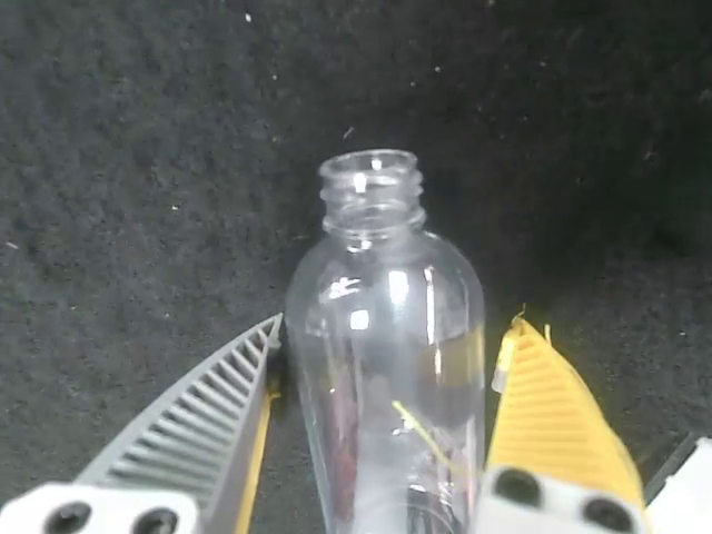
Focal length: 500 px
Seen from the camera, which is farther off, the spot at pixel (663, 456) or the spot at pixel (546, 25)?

the spot at pixel (663, 456)

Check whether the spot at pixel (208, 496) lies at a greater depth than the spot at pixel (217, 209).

no

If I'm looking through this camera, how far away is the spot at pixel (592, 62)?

109 millimetres

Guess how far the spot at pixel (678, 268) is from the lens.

123 millimetres

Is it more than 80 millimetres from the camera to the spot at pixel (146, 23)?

yes

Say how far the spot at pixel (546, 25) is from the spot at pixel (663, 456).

120 millimetres

